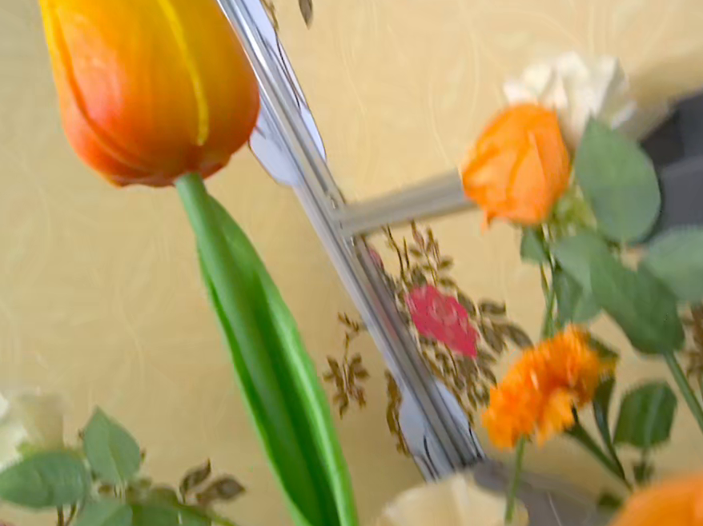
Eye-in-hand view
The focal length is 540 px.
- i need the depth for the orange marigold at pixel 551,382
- about 10 in
